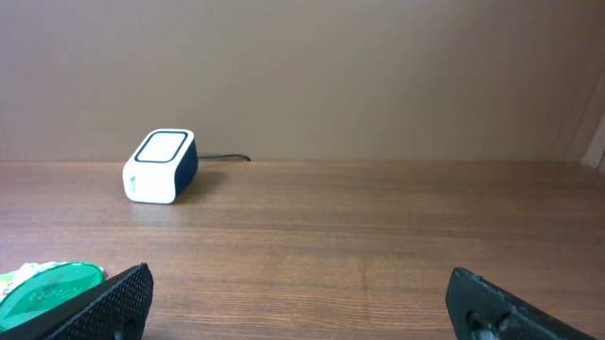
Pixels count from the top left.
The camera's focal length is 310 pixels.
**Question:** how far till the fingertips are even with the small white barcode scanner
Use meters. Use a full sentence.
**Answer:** The small white barcode scanner lies ahead of the gripper tips, along the gripper axis, by 0.362m.

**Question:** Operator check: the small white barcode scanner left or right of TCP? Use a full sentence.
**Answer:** To bring the tool in line with the small white barcode scanner, nudge it left.

